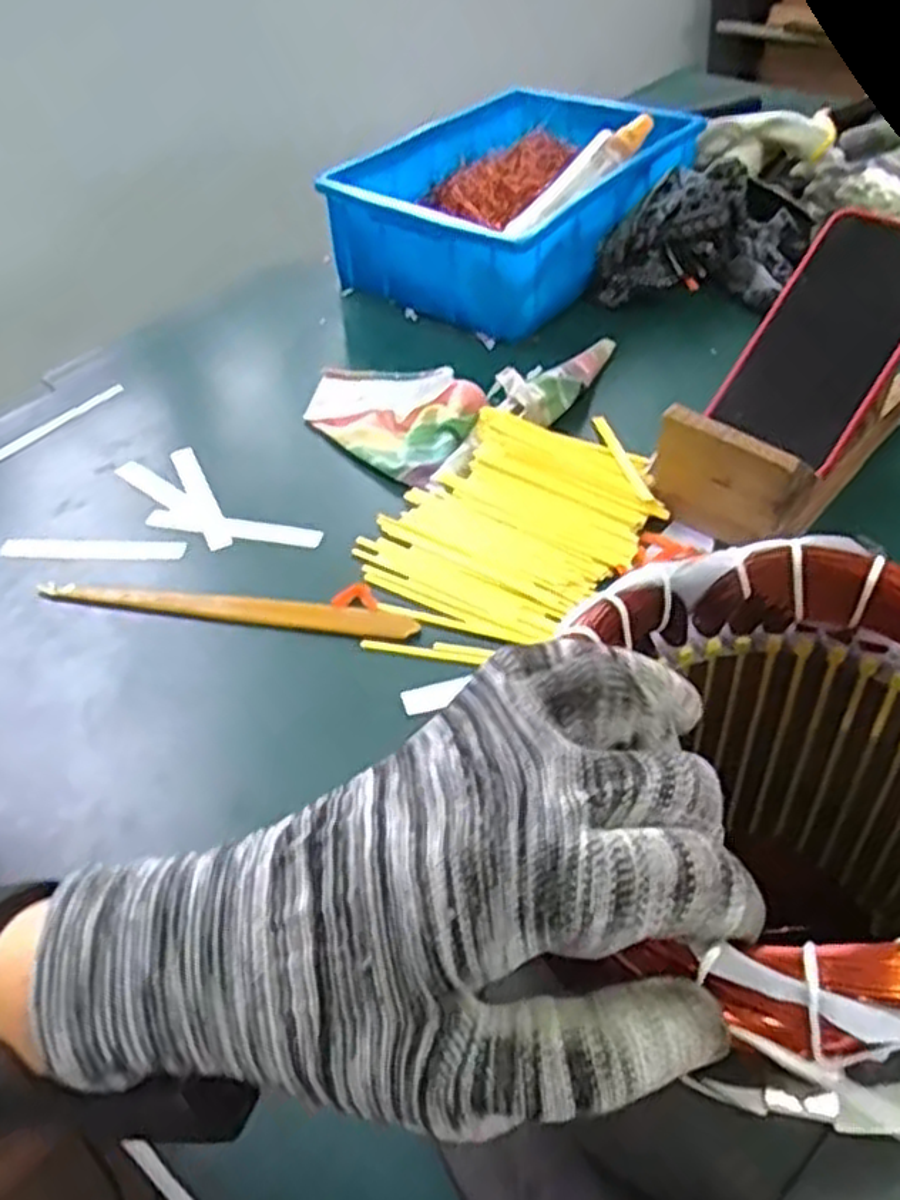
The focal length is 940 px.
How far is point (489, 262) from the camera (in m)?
0.737
